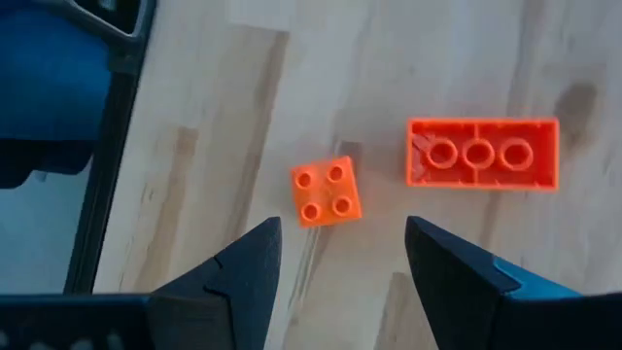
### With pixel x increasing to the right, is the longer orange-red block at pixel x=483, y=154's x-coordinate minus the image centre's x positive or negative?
Positive

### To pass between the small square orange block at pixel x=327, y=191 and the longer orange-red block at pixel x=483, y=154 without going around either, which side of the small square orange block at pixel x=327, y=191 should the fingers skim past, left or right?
Right

